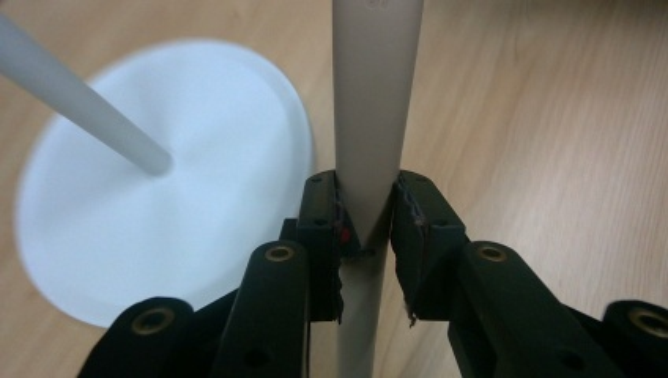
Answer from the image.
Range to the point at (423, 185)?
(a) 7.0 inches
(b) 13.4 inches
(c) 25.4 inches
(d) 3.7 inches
d
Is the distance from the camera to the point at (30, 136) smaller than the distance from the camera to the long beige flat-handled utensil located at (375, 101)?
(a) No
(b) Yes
a
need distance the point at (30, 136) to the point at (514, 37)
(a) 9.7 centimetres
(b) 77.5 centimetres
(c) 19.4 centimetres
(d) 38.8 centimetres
d
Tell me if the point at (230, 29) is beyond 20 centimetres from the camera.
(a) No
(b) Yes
b
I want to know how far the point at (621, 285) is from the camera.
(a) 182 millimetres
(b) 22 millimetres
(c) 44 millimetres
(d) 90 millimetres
a
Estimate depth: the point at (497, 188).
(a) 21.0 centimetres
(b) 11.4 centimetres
a
